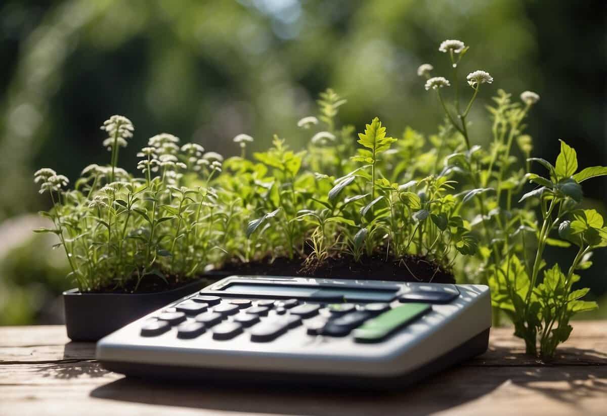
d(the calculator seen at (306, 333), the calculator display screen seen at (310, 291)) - 5.3 cm
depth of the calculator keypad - 36.7 cm
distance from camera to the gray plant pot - 46.3 cm
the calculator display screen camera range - 40.8 cm
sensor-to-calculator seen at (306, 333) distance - 35.7 cm
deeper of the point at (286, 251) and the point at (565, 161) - the point at (286, 251)
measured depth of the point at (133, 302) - 46.0 cm
